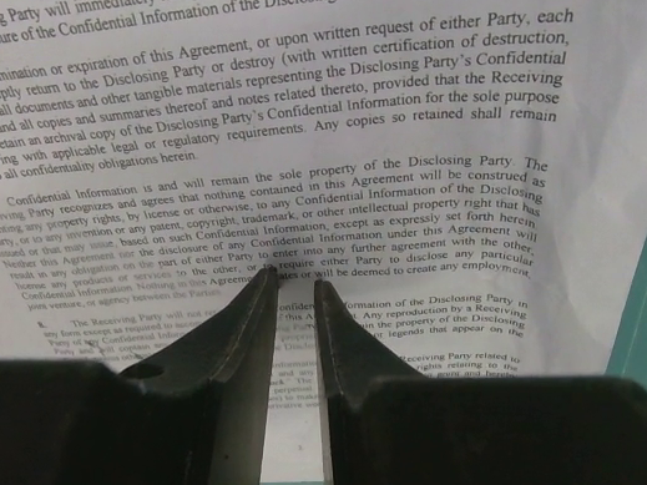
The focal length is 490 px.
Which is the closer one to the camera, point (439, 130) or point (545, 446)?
point (545, 446)

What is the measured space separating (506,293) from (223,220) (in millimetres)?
90

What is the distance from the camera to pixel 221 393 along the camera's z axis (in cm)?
6.9

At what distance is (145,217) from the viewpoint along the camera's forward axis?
141mm

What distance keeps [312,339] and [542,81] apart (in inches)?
4.14

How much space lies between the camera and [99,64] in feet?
0.382

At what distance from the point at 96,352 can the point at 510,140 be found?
154 millimetres

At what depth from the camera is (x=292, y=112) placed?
0.122 metres

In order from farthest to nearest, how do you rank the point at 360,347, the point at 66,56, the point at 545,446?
the point at 66,56, the point at 360,347, the point at 545,446

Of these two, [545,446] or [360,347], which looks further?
[360,347]

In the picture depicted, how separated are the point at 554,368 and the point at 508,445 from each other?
0.159 meters

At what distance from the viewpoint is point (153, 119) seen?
0.124 meters

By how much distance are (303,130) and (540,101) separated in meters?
0.059

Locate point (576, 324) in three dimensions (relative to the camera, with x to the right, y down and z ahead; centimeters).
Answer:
(8.2, 2.7, 16.0)

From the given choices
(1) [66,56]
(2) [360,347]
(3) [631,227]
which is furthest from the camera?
(3) [631,227]

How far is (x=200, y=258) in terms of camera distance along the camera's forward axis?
0.490 feet

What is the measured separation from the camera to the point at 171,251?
0.148 metres

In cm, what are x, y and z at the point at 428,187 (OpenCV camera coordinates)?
(2.8, -1.5, 13.3)

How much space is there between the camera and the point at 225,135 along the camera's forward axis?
0.413 ft

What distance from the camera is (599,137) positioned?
4.90 inches

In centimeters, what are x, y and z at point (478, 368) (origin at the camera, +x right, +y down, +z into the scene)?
(5.4, 4.4, 17.1)

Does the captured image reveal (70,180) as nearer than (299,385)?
Yes

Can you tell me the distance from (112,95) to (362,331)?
85 millimetres
